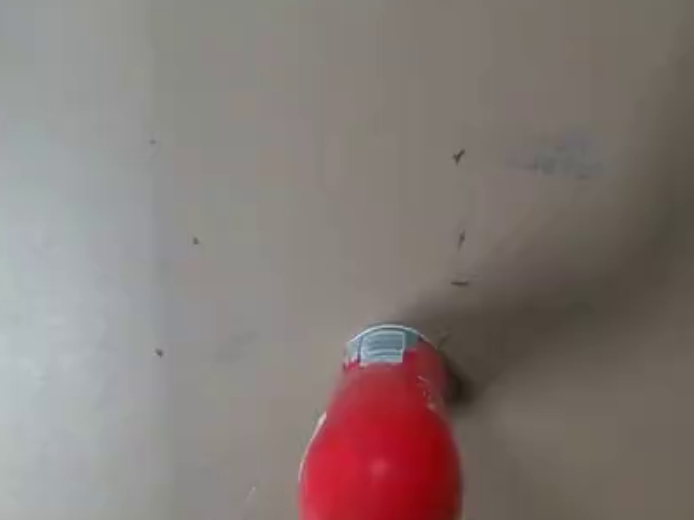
From where the picture was taken, the surface at (243, 359) is about 31 centimetres away.
As far as I can tell, the surface at (314, 97) is 29 centimetres from the camera.
The estimated distance from the surface at (226, 474) to the surface at (347, 259) is 12 centimetres.
Between the surface at (356, 472) and the surface at (205, 366), the distance is 16 centimetres.
The surface at (205, 366) has a depth from the camera of 32 centimetres.
As far as I can tell, the surface at (347, 259) is 30 centimetres from the camera.
Of the surface at (226, 474) and the surface at (587, 110), nearest the camera position is the surface at (587, 110).
